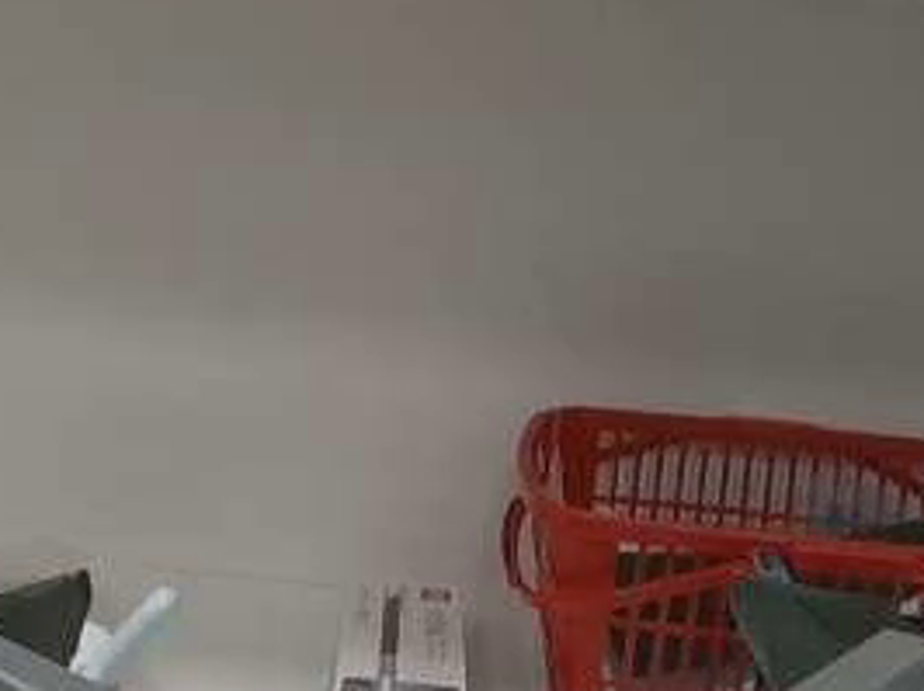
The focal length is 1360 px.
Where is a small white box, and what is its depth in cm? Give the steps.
Location: (401, 661)
Edge pixels: (338, 652), (463, 652)
Size in the image = 463 - 338 = 125 px
True size ≈ 5.6 cm
Depth = focal length × true size / size in the image = 1360 × 5.6 / 125 = 60.9 cm
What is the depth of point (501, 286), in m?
0.700
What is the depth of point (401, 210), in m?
0.700
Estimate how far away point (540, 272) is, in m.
0.696
